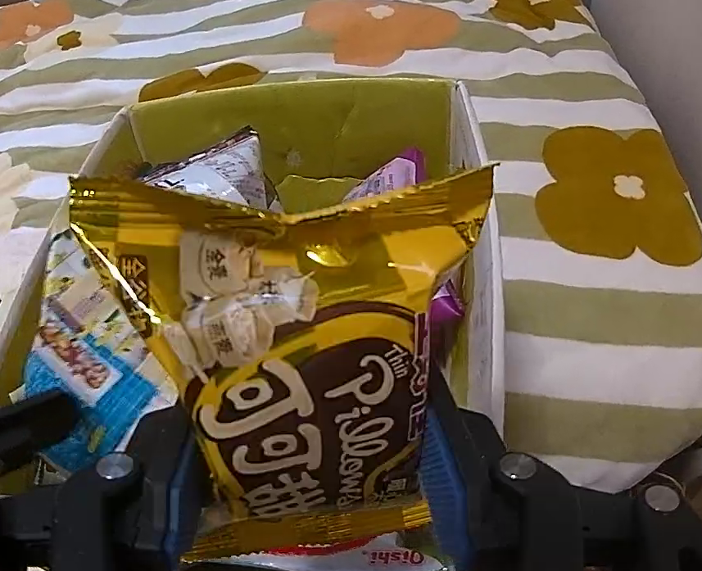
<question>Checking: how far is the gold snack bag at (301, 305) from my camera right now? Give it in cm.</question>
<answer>8.6 cm.</answer>
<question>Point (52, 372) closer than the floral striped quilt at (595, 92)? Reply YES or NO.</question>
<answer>YES.</answer>
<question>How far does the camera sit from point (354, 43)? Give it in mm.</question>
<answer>855 mm.</answer>
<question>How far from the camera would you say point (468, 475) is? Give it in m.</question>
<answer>0.081 m.</answer>
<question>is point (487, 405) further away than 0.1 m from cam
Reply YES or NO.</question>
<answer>YES.</answer>
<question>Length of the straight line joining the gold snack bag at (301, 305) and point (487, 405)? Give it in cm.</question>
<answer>13.3 cm.</answer>
